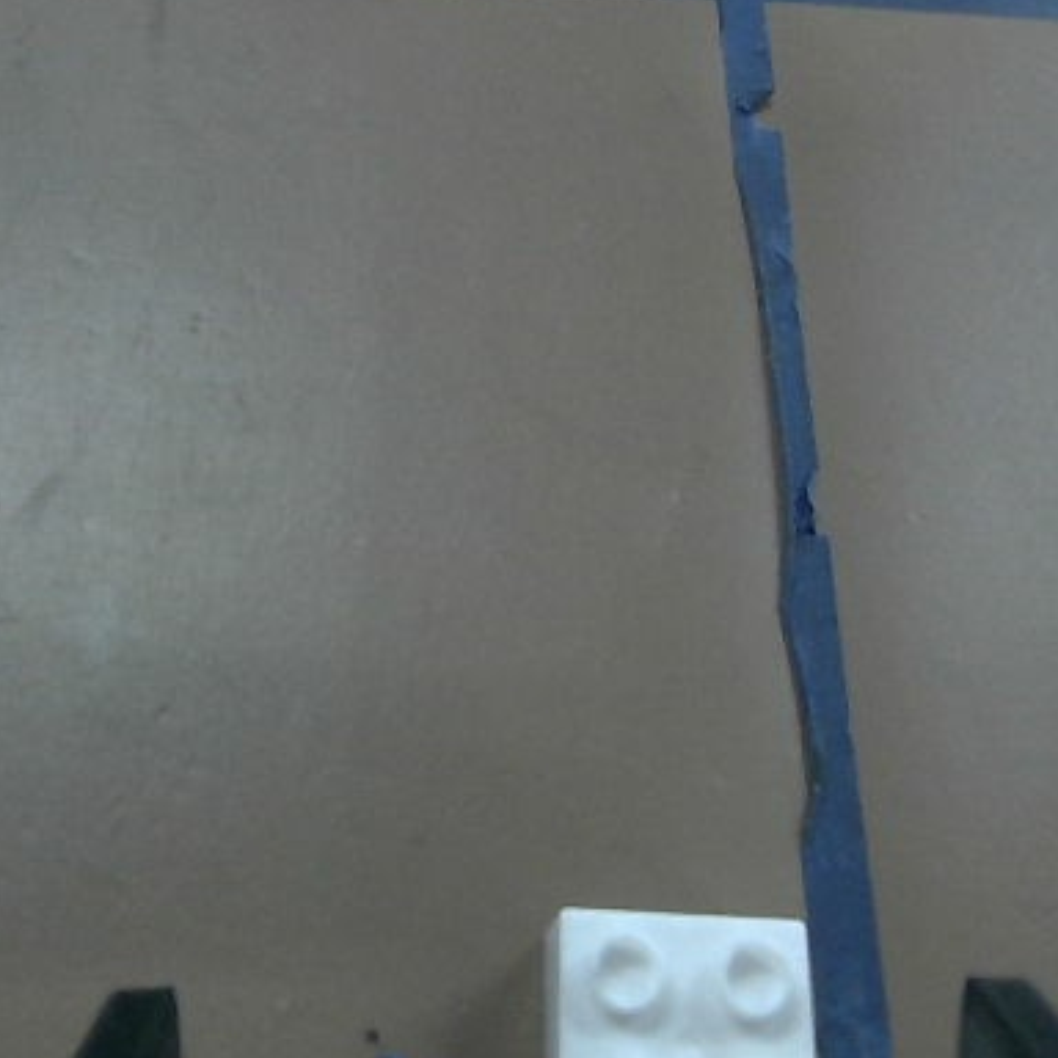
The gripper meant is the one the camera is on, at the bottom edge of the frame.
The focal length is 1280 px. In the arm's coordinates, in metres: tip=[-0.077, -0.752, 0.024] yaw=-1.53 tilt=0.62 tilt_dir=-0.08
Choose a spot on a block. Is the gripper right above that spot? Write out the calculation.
Block: at (679, 1015)
Spot straight below the gripper: (562, 1015)
Offset right in the picture ~ 0.014 m
Offset up in the picture ~ -0.001 m
Picture right, in the arm's axes = (cos(yaw), sin(yaw)) = (cos(-1.53), sin(-1.53)) = (0.041, -0.999)
Picture up, in the arm's axes = (-sin(yaw), cos(yaw)) = (0.999, 0.041)
Move = offset right * picture right + offset up * picture up = 0.014 * (0.041, -0.999) + (-0.001) * (0.999, 0.041) = (0.000, -0.014) m
New position = tip + move = (-0.077, -0.752) + (0.000, -0.014) = (-0.077, -0.766) m
Distance to move = sqrt(0.000**2 + (-0.014)**2) = 0.014 m
Lined up (within 0.02 m)? 0.014 < 0.02, so yes
